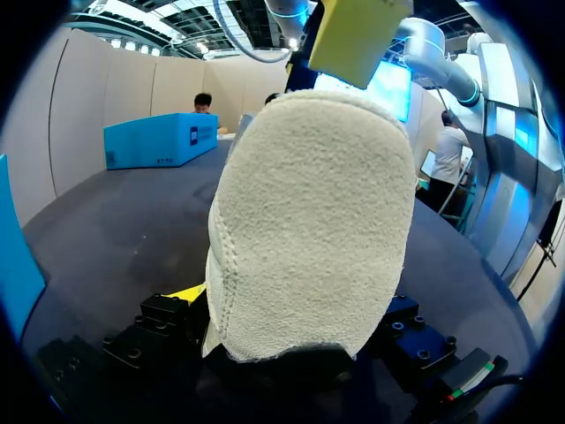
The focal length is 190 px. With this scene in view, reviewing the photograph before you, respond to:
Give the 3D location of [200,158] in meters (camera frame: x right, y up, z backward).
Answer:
(-0.243, 0.175, -0.513)

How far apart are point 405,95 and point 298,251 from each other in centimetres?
222.3

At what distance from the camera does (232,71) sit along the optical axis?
1.908m

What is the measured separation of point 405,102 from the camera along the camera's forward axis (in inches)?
53.42

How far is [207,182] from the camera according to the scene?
33.2cm

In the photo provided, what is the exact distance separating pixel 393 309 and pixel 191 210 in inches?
9.53

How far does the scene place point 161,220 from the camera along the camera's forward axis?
0.199 m

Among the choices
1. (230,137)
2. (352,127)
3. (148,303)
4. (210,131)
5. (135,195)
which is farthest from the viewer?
(230,137)

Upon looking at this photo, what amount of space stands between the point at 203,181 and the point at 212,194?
7.0 cm

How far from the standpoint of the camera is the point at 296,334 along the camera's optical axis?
0.047m

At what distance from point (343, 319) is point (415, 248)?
0.228 m

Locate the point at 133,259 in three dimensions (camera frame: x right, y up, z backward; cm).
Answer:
(-14.1, -4.1, -13.4)

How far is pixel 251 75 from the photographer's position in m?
1.911

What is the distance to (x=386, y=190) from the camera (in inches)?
1.66

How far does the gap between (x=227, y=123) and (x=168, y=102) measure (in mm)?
917

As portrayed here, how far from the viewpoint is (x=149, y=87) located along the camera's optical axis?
1.487m

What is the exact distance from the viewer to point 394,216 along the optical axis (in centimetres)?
4.4

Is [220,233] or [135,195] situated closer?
[220,233]

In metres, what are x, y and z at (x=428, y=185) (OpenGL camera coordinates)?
(1.561, 0.319, -1.501)

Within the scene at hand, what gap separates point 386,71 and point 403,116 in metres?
0.515

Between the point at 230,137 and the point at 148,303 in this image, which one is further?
the point at 230,137

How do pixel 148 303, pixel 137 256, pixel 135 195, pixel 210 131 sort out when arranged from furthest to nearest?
pixel 210 131 → pixel 135 195 → pixel 137 256 → pixel 148 303

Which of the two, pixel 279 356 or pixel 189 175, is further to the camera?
pixel 189 175
